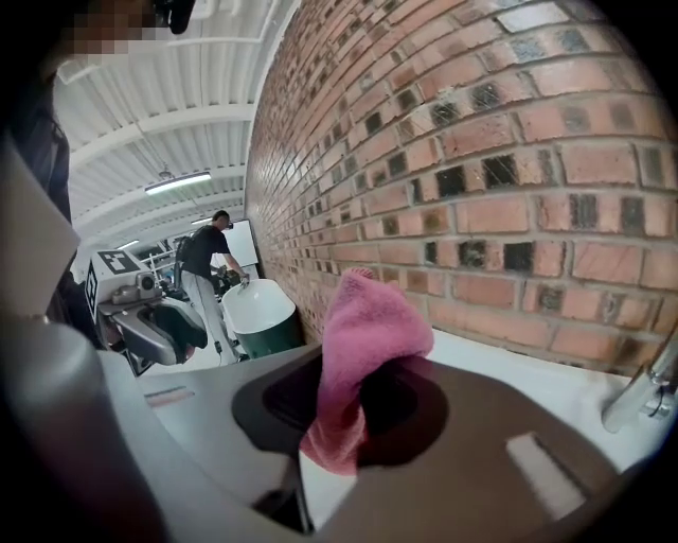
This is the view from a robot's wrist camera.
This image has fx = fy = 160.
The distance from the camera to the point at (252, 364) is 6.9 cm.
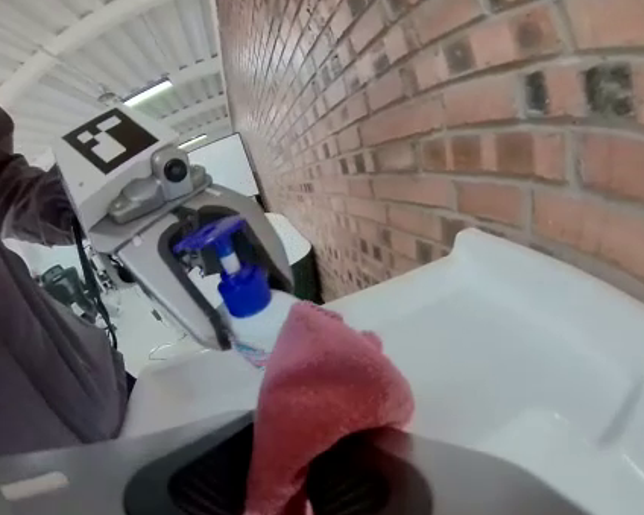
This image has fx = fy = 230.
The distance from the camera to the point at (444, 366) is 19.5 cm.
